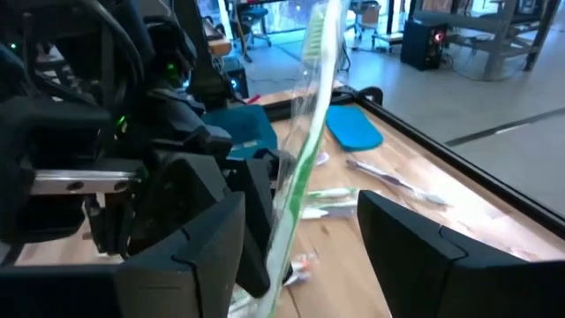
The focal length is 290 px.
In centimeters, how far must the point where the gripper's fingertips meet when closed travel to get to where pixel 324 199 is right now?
37.1

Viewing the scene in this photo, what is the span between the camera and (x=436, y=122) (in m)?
2.29

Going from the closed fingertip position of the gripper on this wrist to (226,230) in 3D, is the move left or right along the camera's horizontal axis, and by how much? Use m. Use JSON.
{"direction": "left", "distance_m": 0.026}

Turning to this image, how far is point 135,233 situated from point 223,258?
9.5cm

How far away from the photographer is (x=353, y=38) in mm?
4433

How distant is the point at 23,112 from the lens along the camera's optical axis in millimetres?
105

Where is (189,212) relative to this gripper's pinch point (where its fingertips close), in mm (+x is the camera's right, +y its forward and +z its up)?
(-61, 50, -12)

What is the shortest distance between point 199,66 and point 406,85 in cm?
286.5

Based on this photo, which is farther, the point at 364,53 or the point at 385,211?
the point at 364,53

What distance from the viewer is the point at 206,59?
1.897 feet

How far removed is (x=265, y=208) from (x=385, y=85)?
3176 millimetres

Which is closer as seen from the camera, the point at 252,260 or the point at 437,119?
the point at 252,260

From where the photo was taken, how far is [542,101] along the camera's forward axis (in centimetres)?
241.2

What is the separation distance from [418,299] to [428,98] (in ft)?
9.79

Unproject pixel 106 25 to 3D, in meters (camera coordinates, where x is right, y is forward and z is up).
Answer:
(-0.100, 0.163, 0.075)

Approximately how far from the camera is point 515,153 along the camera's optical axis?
1.88 metres

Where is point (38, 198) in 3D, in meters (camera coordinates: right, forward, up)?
(-0.116, 0.136, -0.020)

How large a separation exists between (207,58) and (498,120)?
2.48m

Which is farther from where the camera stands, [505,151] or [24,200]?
[505,151]

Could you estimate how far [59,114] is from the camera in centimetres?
11.3

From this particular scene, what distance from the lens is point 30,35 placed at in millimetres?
156

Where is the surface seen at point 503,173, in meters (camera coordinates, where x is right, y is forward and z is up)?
(1.354, 1.730, -0.102)

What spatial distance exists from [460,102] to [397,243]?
2964 mm

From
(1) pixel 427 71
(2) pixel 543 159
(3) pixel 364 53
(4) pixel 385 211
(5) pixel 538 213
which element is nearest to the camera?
(4) pixel 385 211

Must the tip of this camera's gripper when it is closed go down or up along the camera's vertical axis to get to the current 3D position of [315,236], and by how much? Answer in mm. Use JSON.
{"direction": "down", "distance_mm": 96}

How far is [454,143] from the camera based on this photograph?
2.04m

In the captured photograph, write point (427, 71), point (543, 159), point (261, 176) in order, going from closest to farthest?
point (261, 176) < point (543, 159) < point (427, 71)
